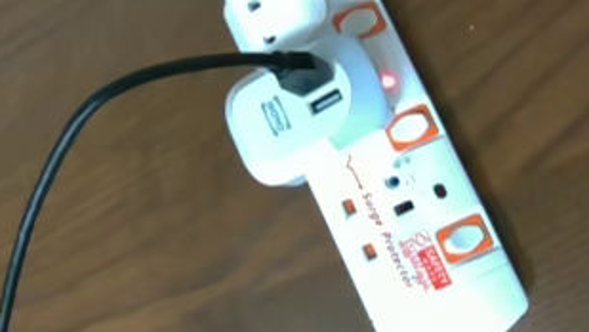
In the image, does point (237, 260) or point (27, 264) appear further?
point (27, 264)

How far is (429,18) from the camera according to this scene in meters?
0.308

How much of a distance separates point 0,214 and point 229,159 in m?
0.161

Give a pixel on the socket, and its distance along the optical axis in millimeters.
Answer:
(403, 212), 276 millimeters

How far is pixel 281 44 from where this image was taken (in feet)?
0.974

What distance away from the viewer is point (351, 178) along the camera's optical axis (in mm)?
286

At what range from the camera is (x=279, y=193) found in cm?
32.3

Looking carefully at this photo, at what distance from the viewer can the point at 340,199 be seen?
11.30 inches

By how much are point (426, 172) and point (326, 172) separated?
0.147 ft

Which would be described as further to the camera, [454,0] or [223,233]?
[223,233]

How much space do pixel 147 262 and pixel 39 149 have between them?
0.335 ft

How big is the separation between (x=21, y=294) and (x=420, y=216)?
0.251 metres

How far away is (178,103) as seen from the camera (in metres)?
0.346

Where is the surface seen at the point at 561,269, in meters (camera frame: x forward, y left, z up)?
(0.279, -0.120, -0.047)

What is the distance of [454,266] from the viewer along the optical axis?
0.268 m

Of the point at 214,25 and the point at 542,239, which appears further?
the point at 214,25

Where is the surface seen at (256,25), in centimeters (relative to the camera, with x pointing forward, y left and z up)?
(30.1, 1.8, 6.6)

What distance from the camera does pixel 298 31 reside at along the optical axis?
29.5 centimetres
